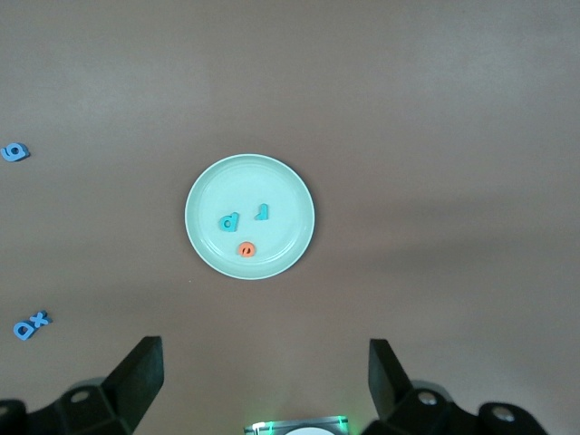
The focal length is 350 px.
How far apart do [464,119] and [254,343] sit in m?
0.51

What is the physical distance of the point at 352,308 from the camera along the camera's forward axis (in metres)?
0.61

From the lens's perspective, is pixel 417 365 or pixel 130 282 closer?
pixel 130 282

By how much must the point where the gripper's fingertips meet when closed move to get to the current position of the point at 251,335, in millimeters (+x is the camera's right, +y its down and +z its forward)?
(-61, 146, 453)

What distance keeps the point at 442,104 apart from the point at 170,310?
55.5 centimetres

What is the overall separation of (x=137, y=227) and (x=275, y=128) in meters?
0.27

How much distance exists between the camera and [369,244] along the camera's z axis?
58.3 cm

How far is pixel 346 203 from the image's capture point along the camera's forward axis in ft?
1.85

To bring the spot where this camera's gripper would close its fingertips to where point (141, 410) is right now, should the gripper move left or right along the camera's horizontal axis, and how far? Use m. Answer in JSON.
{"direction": "left", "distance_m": 0.045}

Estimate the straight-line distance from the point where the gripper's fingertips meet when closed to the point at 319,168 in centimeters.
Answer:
41.5

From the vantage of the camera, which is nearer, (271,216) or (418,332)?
(271,216)

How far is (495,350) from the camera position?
637mm

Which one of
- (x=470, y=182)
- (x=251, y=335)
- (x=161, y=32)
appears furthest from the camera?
(x=251, y=335)

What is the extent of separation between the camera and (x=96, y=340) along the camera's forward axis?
0.61 meters

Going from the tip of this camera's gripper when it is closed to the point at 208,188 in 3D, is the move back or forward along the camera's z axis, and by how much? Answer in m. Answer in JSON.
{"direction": "forward", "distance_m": 0.380}

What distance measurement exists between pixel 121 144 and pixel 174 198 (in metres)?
0.11

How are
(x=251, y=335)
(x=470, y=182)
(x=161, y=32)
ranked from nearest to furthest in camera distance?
(x=161, y=32) → (x=470, y=182) → (x=251, y=335)

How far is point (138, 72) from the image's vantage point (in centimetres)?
51.1

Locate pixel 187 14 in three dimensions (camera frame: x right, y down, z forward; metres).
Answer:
(-0.150, -0.291, 0.495)

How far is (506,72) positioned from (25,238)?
0.80 metres

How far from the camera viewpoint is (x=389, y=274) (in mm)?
596

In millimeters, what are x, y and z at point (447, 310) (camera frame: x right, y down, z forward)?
(273, 161, 615)

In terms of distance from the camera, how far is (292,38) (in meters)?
0.51

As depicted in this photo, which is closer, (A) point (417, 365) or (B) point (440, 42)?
(B) point (440, 42)

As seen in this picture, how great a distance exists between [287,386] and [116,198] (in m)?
0.45

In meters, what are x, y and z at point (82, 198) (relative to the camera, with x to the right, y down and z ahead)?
(-0.332, -0.032, 0.552)

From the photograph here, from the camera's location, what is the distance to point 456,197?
0.57 meters
